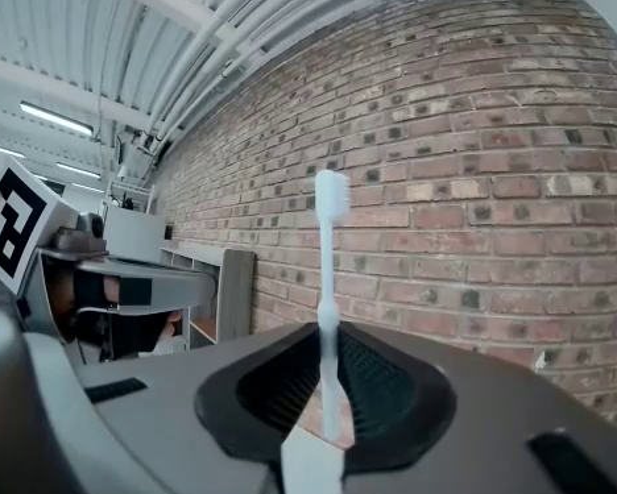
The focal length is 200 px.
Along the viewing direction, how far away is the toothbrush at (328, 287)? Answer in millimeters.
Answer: 117 mm
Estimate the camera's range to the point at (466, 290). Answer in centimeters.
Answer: 33.5 cm
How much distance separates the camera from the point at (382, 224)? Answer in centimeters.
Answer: 46.0 cm
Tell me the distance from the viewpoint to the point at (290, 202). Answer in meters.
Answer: 0.671 m
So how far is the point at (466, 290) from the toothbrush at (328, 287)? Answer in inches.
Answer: 15.0 in
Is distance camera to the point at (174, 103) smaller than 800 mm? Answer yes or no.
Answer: no
